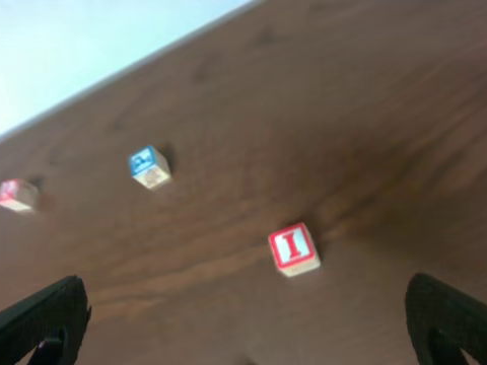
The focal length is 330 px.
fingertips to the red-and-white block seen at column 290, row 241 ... 16 centimeters
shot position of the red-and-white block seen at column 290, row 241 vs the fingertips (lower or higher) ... higher
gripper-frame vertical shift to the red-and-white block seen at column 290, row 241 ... 8 centimeters down
